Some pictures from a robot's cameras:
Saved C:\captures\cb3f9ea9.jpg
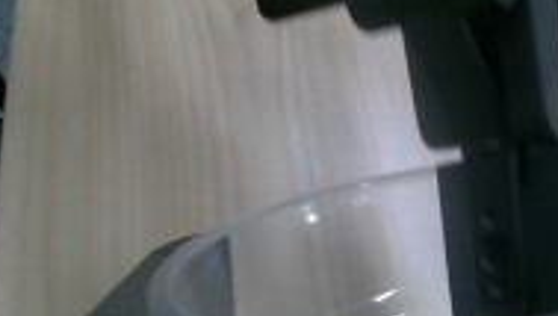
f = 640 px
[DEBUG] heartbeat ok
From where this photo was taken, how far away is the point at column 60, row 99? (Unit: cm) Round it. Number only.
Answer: 21
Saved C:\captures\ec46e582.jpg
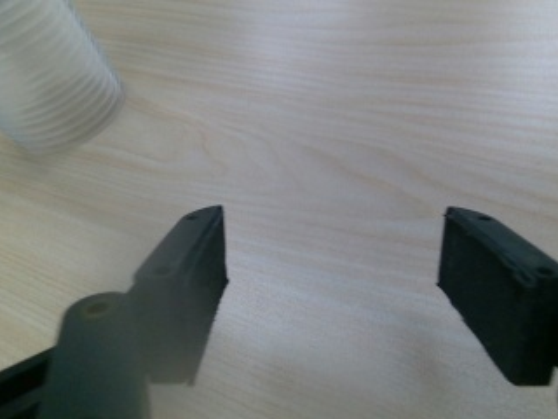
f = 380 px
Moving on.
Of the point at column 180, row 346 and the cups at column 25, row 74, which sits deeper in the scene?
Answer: cups at column 25, row 74
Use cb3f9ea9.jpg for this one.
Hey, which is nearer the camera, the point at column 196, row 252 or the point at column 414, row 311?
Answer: point at column 196, row 252
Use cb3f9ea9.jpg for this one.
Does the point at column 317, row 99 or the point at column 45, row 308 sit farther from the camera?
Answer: point at column 317, row 99
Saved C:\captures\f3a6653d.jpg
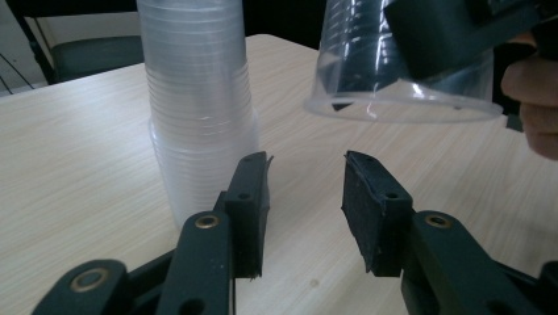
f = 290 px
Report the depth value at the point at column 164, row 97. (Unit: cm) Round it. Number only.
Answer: 15
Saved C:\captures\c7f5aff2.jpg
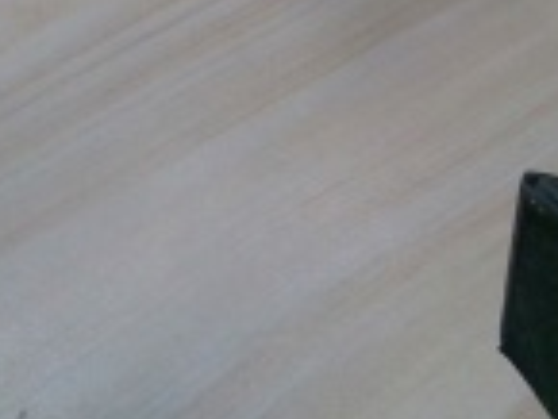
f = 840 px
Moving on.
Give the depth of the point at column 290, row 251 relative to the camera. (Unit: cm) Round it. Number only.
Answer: 18
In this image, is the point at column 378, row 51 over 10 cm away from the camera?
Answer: Yep.
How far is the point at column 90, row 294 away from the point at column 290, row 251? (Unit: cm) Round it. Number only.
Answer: 4
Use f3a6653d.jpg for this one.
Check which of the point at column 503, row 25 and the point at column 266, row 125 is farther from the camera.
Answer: point at column 266, row 125
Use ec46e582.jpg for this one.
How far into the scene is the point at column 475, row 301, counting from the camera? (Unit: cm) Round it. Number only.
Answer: 8
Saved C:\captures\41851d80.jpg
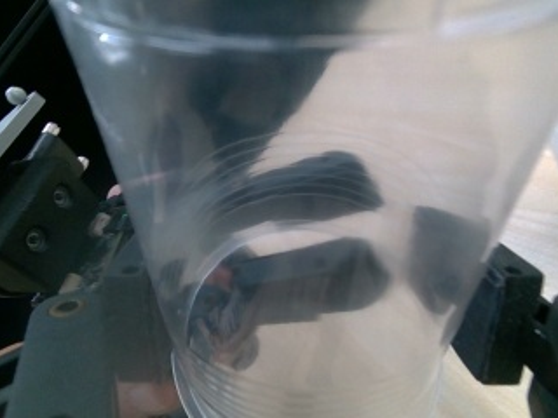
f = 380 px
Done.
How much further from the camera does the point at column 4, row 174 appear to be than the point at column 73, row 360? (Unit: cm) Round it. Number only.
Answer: 9
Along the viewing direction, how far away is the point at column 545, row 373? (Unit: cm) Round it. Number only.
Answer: 7
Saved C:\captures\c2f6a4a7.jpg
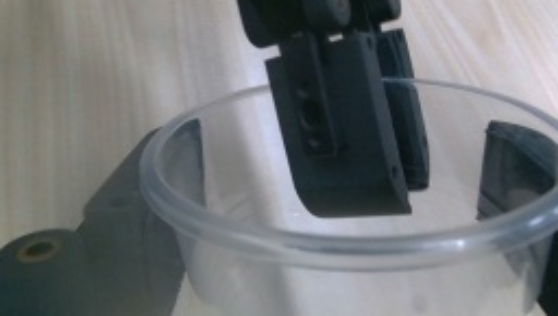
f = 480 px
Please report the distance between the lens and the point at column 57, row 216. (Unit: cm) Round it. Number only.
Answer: 17
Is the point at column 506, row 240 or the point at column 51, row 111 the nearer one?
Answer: point at column 506, row 240
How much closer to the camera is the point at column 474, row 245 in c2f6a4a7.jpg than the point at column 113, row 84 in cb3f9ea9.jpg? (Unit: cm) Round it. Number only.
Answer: 15
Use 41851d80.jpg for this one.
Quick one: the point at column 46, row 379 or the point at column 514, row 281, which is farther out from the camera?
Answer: point at column 514, row 281
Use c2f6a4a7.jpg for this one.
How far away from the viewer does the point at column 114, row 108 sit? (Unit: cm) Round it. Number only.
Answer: 19
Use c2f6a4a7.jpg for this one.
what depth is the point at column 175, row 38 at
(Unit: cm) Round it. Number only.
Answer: 22
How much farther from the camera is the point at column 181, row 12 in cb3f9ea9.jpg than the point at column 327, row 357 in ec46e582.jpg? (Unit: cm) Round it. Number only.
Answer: 10
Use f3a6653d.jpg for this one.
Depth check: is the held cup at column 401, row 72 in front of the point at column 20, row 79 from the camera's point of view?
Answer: Yep.
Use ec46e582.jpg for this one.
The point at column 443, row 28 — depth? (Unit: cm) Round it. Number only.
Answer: 22
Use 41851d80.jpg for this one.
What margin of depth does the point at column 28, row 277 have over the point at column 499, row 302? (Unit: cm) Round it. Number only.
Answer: 6
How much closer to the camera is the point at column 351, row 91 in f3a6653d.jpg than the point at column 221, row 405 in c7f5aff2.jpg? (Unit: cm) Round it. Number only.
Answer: 6
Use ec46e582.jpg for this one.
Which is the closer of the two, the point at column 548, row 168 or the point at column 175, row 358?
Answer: point at column 175, row 358
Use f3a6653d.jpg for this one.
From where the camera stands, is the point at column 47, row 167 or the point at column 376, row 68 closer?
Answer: point at column 376, row 68
